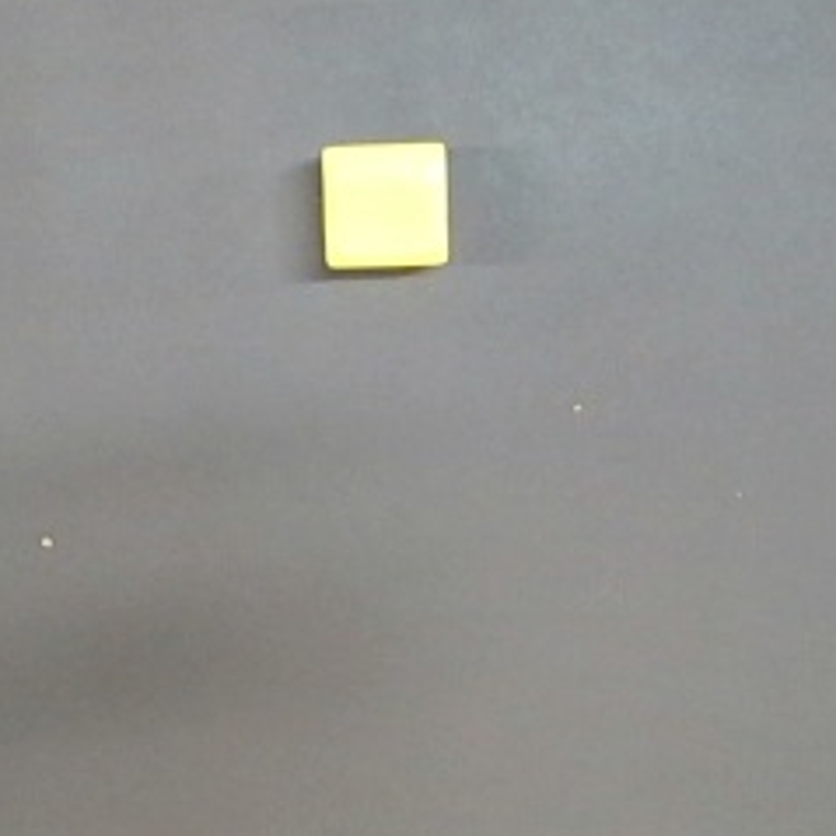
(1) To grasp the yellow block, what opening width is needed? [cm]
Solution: 5.0
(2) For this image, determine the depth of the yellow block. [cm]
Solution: 55.1
